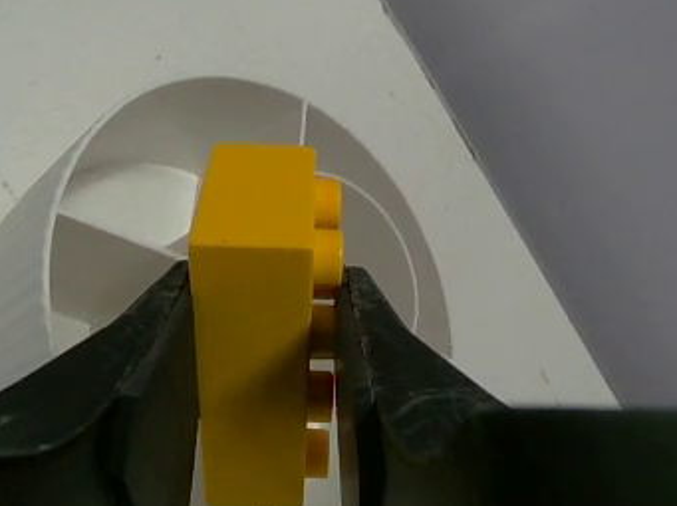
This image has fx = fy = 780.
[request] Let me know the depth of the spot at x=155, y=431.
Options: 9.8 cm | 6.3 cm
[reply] 9.8 cm
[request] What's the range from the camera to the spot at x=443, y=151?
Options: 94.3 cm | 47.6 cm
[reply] 47.6 cm
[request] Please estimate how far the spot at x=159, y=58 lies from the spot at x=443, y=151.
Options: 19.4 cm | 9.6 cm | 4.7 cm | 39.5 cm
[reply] 19.4 cm
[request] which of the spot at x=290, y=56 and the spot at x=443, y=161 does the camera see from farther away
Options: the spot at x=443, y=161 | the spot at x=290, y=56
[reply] the spot at x=443, y=161
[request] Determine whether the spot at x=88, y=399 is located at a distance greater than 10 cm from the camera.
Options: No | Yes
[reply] No
